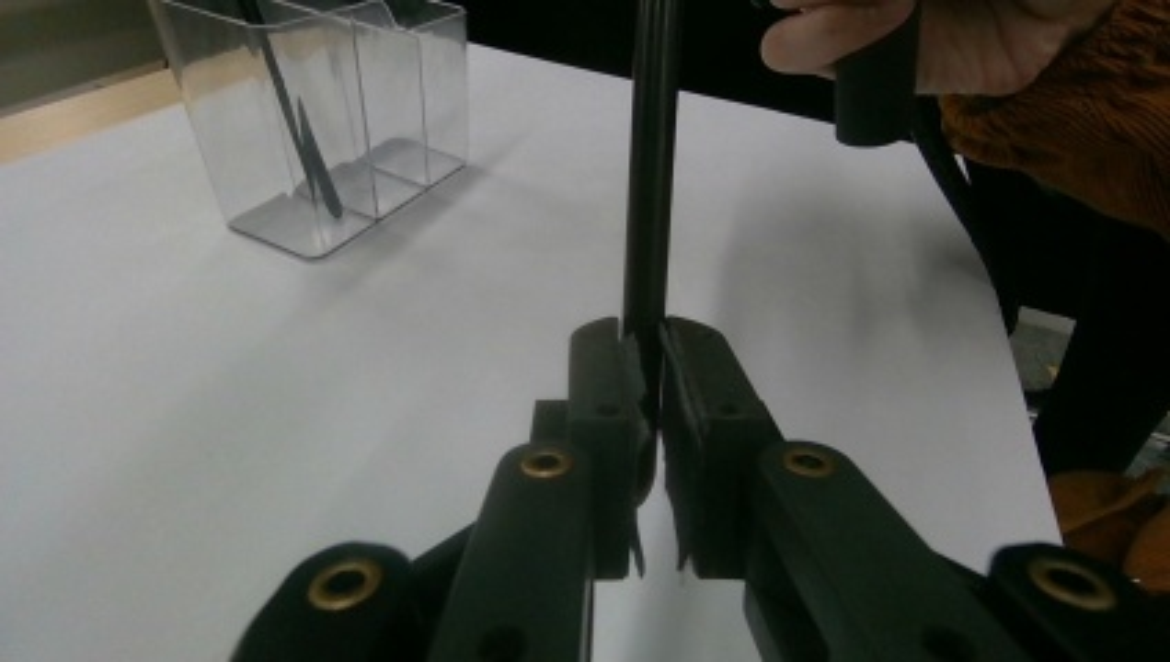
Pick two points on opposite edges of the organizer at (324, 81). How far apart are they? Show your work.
True span ≈ 13.4 cm
Edges: (194, 129), (467, 129)
Span in pixels = 467 - 194 = 273 px
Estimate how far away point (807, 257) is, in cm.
32.1
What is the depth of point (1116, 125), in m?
0.226
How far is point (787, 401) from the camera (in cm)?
23.9
